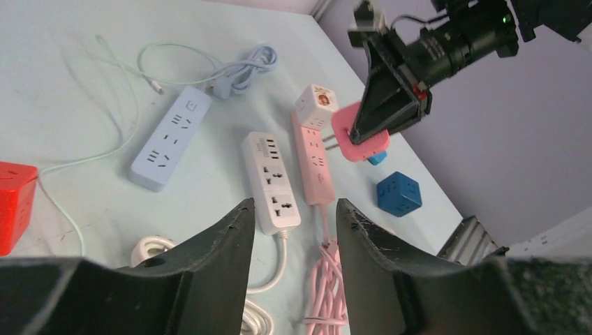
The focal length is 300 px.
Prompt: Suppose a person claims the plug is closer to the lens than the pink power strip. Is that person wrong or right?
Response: right

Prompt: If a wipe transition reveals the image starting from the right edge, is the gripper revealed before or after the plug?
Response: after

